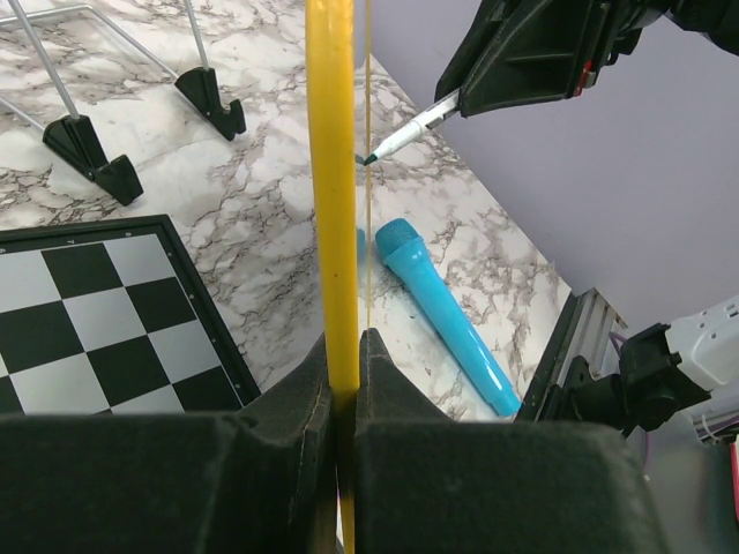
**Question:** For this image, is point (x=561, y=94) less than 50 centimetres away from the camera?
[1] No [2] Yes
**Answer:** [2] Yes

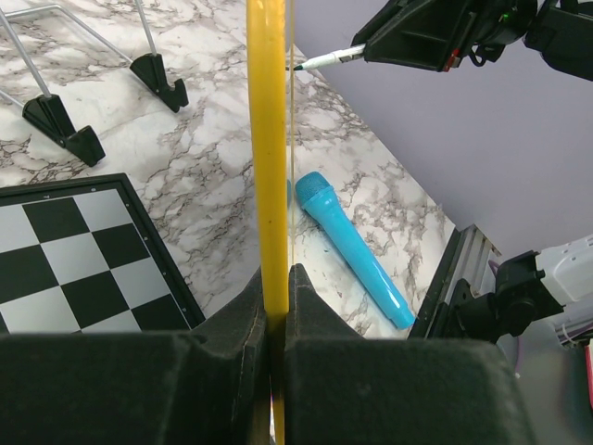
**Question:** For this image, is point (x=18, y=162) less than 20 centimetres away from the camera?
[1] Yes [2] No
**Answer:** [2] No

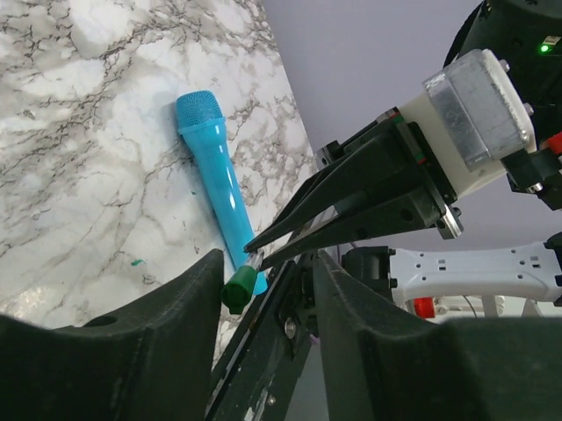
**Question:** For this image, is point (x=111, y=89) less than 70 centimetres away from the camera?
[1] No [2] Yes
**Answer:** [2] Yes

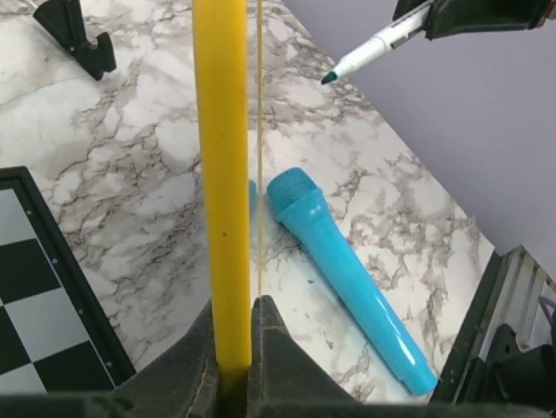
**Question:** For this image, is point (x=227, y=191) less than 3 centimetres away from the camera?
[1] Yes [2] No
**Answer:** [2] No

